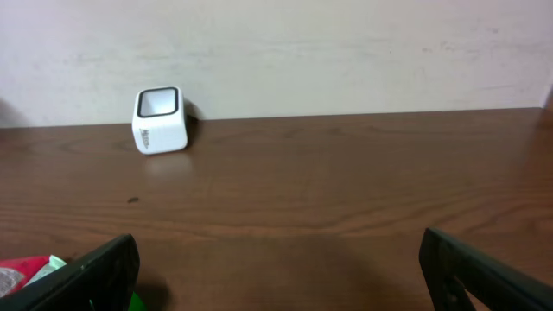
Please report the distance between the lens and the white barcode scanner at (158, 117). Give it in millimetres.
approximately 476 mm
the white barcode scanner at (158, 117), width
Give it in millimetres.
approximately 87 mm
